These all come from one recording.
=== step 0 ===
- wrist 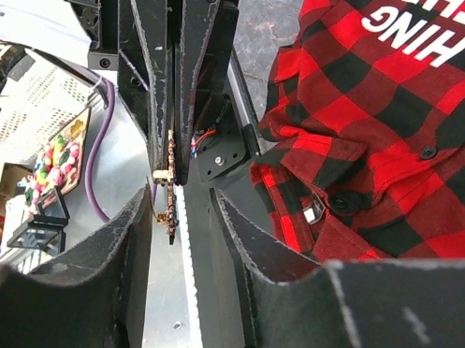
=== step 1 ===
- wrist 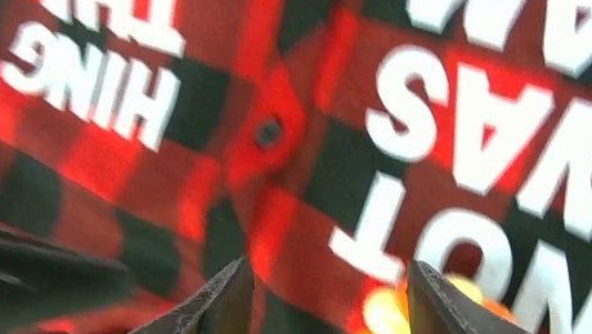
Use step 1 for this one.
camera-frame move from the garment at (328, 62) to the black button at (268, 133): 24 mm left, 26 mm down and 11 mm forward
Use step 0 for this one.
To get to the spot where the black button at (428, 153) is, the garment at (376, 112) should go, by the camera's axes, 17 mm right, 36 mm down and 43 mm back.
